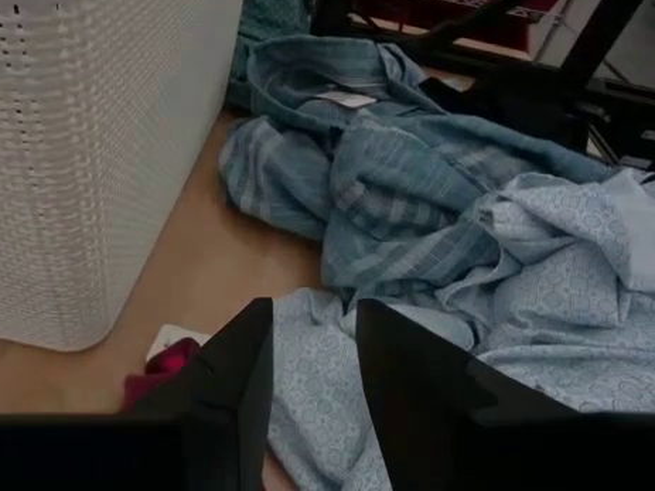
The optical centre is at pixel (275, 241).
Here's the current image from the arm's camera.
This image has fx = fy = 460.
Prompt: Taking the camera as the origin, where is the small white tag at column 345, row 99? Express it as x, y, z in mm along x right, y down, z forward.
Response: 61, -122, 394

